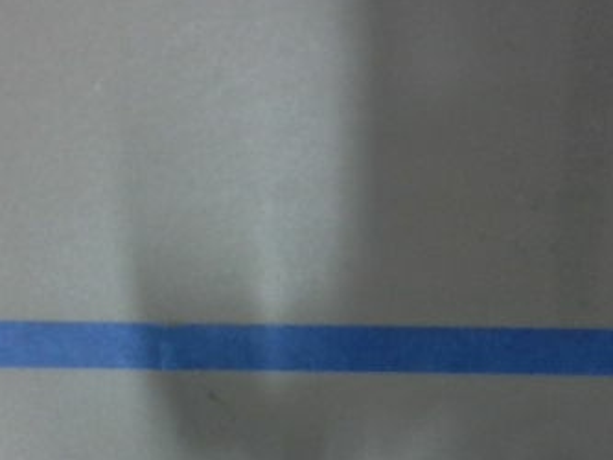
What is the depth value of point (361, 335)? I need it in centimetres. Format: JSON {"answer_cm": 17.1}
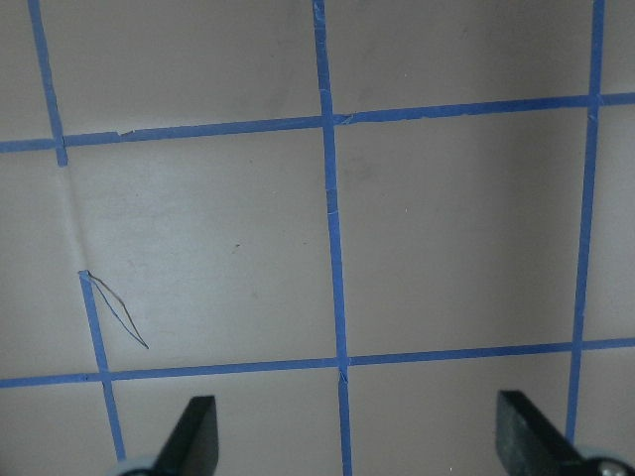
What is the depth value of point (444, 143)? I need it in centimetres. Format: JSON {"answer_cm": 42.3}
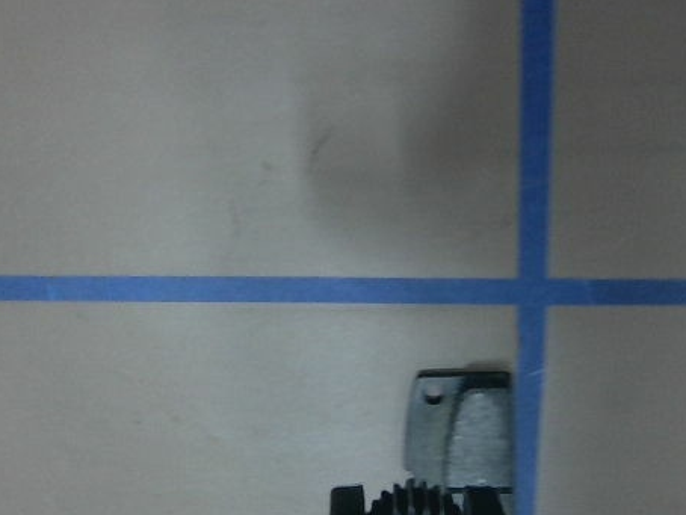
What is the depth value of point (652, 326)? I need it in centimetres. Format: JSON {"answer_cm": 24.1}
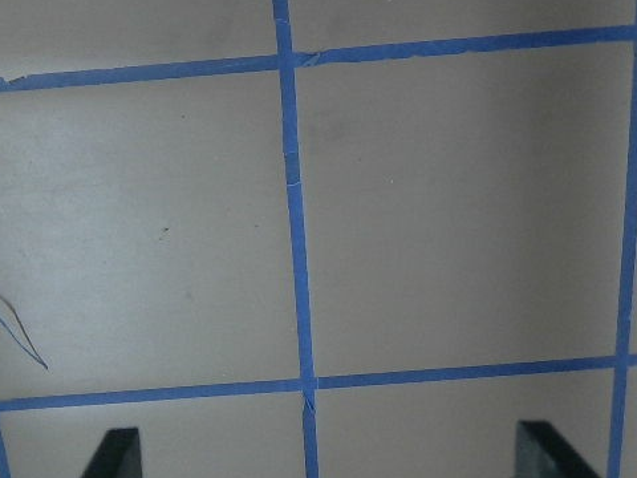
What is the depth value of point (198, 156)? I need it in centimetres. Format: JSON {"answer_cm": 42.6}
